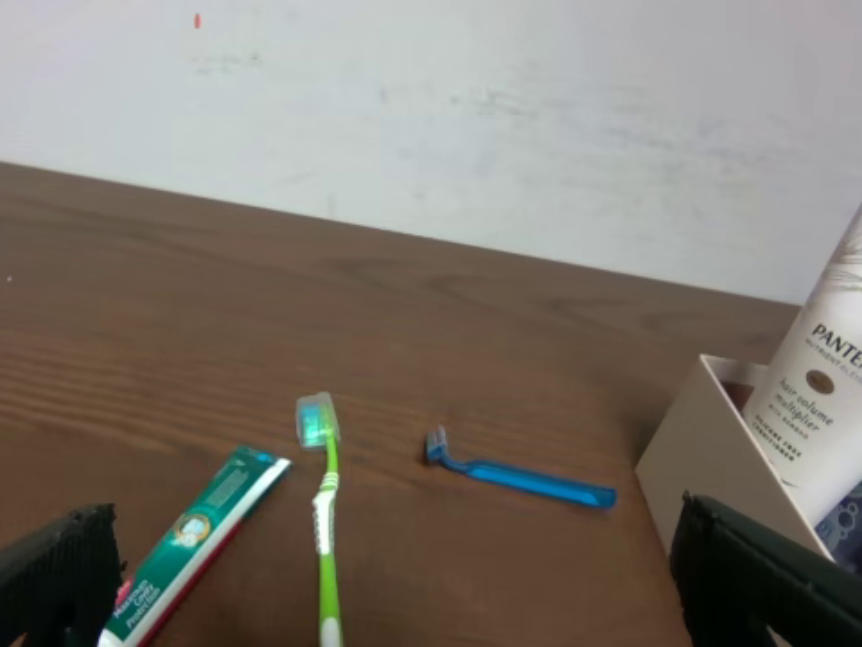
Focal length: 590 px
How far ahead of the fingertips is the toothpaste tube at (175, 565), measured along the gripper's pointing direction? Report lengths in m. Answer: It's 0.10 m.
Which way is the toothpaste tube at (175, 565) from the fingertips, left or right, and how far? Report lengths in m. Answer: Probably 0.09 m to the left.
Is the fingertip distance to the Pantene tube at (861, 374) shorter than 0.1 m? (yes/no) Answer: no
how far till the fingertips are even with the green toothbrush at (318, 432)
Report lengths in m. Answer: 0.20 m forward.
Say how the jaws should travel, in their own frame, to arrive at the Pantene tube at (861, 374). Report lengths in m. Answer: It's 0.19 m to the right, 0.05 m down and 0.12 m forward.
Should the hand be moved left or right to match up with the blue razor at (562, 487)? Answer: Going by the photo, right.
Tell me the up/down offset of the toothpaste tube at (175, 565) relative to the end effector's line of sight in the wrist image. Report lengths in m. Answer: 0.12 m down in the wrist view.
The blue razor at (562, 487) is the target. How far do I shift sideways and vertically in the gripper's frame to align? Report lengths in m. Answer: Aligning the claw with the blue razor at (562, 487) in the gripper's own frame takes 0.10 m to the right and 0.16 m down.
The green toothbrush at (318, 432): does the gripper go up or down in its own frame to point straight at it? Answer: It's down.
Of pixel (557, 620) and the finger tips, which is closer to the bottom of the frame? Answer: Pixel (557, 620) is nearer the bottom of the frame than the finger tips.
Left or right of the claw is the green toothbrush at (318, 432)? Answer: That's left.
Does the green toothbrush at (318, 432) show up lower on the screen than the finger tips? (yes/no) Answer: No.
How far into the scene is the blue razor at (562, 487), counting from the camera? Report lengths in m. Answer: Close to 0.33 m.
